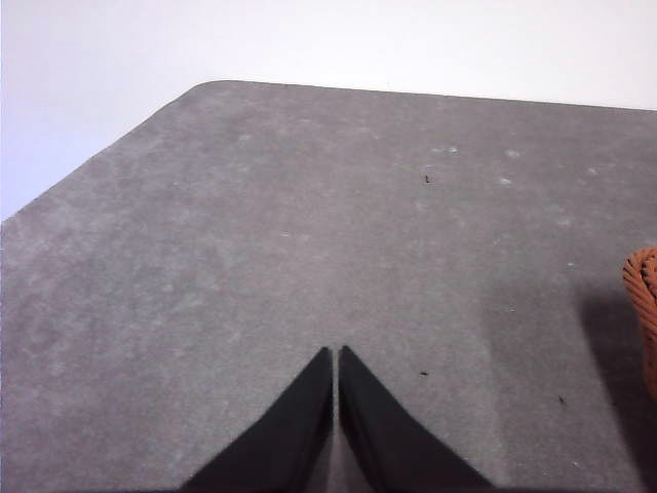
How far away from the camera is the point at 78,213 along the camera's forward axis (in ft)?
1.314

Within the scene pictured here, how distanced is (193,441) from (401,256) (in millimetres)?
200

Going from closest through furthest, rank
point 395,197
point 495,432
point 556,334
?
point 495,432
point 556,334
point 395,197

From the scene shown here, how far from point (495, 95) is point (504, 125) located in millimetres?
114

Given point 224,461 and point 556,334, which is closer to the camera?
point 224,461

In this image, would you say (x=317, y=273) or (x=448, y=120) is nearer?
(x=317, y=273)

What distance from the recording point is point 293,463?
74 millimetres

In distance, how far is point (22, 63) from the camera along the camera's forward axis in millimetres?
744

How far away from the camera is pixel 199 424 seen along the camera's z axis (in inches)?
9.40

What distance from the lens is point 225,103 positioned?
2.165ft

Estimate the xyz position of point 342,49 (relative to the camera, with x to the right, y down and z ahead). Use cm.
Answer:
(0.1, -28.8, 68.8)

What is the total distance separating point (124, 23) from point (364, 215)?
542 millimetres

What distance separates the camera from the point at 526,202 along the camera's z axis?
44.1 cm

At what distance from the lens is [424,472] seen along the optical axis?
0.071 metres

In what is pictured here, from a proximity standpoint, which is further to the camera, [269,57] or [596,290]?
[269,57]

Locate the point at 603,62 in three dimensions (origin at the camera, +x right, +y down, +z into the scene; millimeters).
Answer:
(366, -257, 656)

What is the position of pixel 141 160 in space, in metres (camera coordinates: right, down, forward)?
(-0.209, -0.089, 0.489)

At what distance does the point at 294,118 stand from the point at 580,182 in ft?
1.142

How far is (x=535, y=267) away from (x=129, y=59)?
67.8 cm

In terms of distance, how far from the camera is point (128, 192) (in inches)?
17.04

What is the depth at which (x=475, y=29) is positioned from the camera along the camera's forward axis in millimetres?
651

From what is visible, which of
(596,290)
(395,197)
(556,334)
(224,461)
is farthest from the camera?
(395,197)

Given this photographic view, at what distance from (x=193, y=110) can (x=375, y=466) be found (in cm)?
63.2
